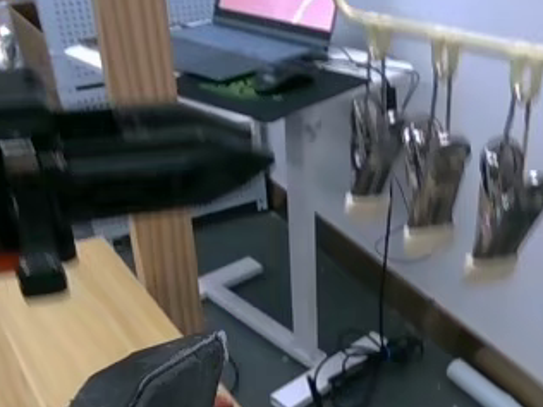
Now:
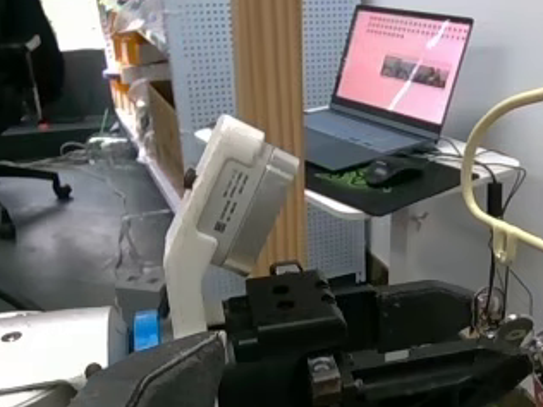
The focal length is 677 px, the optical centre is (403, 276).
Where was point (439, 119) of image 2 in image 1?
[327, 25]
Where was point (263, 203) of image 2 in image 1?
moved
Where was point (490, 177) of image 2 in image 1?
[383, 82]
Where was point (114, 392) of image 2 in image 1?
on the gripper
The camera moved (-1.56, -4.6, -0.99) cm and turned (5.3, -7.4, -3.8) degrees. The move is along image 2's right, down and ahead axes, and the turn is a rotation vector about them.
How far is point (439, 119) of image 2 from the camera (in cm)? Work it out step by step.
Same point in image 1: (327, 25)
Lens distortion: small
With the camera's turn undone = (327, 25) rotated by (-5.3, 7.4, 3.8) degrees = (430, 94)
Disparity in y = 94 - 119 = -25 px
Pixels from centre = 94 - 276 = -182 px
Depth = (focal length × move down - pixels from centre × move ahead) / disparity = (677 × (-4.6) - (-182) × (-0.99)) / (-25) = (-3114.2 - 180.18) / (-25) = -3294.38 / (-25) = 131.8 cm
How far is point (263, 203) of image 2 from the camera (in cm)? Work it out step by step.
Same point in image 1: it moved, so can't triangulate
Estimated depth ≈ 20.4 cm
